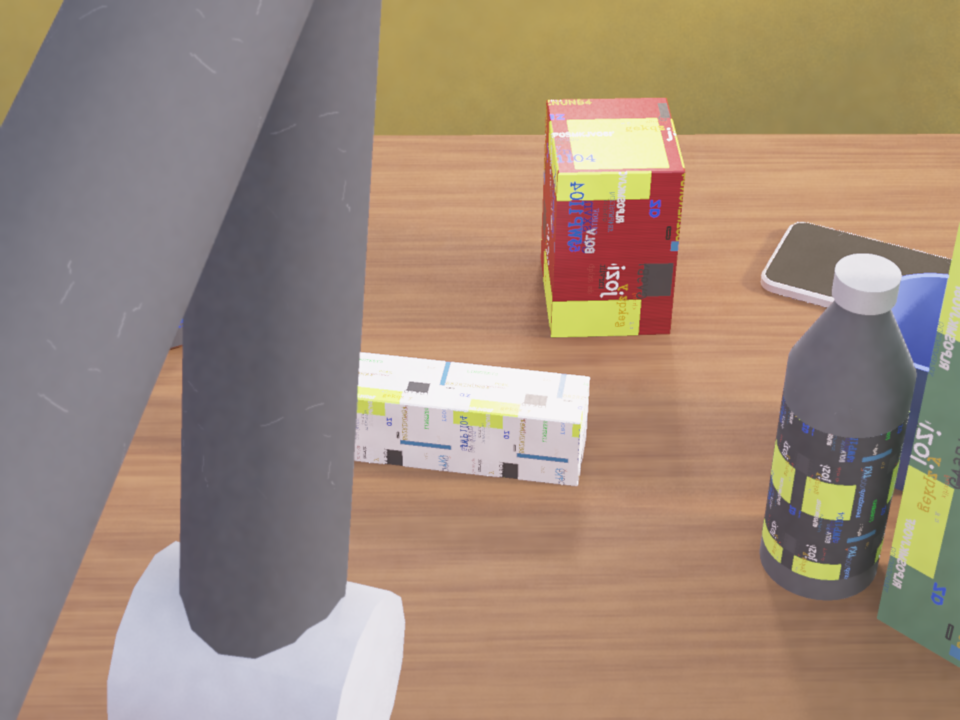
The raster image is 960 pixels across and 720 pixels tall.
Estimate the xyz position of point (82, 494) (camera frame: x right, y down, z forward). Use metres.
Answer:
(-0.092, 0.031, 0.423)

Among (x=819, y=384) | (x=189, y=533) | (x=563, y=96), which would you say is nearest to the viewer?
(x=189, y=533)

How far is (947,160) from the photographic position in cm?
125.8

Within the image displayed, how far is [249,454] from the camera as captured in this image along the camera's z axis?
1.993 feet

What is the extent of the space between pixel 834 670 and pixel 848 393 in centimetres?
14.4

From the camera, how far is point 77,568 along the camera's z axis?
17.03 inches

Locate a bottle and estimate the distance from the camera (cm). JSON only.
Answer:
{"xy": [839, 438], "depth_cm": 86.4}

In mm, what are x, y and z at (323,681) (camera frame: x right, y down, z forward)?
(-54, 112, 634)

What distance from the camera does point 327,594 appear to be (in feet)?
2.11

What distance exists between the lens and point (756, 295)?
1.13 metres

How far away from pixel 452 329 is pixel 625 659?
0.914 ft

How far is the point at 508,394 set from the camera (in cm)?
98.5

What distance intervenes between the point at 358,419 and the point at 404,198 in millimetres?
265

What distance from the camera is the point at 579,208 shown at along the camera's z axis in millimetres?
1041

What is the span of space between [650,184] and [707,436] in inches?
5.75

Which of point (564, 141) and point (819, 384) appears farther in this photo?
point (564, 141)

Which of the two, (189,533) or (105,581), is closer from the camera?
(189,533)

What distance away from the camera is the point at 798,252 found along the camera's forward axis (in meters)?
1.16
